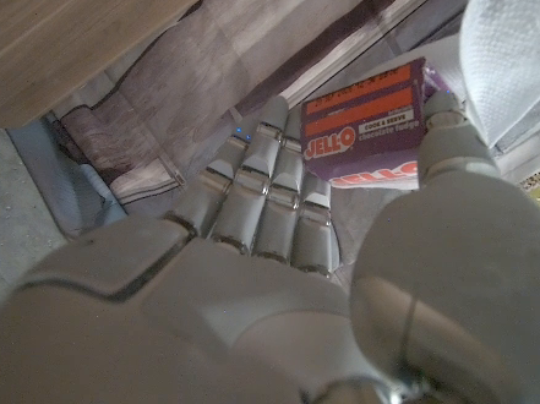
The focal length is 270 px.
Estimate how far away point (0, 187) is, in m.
0.440
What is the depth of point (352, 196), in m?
0.550
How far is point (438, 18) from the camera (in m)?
0.468
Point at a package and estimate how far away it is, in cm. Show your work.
Position in the image: (363, 124)
Opposite edges: (301, 123), (421, 123)
Span in the image = 421 - 301 = 120 px
Real span ~ 5.5 cm
Depth = focal length * real span / span in the image = 270 * 5.5 / 120 = 12.4 cm
